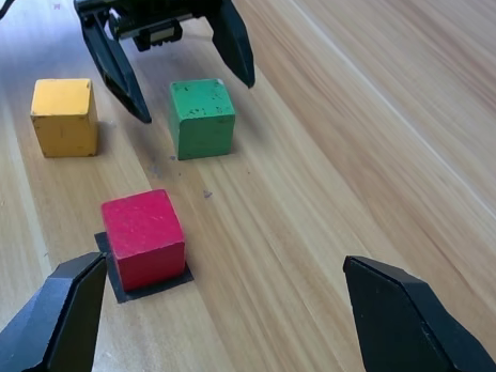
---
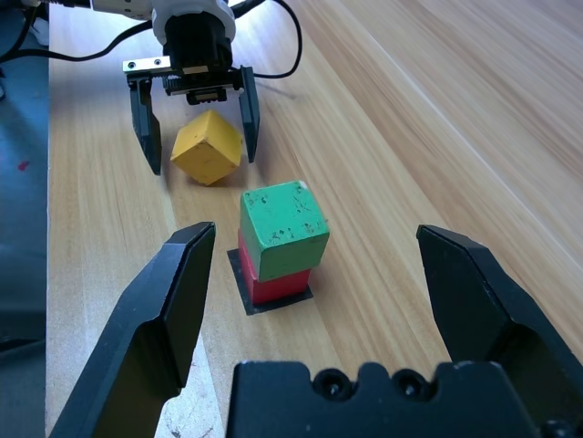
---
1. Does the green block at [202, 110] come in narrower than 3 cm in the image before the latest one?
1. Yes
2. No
2
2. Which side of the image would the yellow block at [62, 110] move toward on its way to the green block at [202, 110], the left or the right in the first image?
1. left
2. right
2
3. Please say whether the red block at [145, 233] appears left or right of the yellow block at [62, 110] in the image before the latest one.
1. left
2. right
2
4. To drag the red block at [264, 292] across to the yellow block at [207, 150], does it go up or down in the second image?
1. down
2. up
2
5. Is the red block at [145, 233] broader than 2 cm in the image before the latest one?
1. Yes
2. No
1
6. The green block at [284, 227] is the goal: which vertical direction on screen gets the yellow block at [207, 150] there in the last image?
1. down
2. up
1
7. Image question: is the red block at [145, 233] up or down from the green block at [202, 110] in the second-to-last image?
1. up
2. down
2
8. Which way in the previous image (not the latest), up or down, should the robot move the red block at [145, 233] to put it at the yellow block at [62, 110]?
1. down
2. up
2
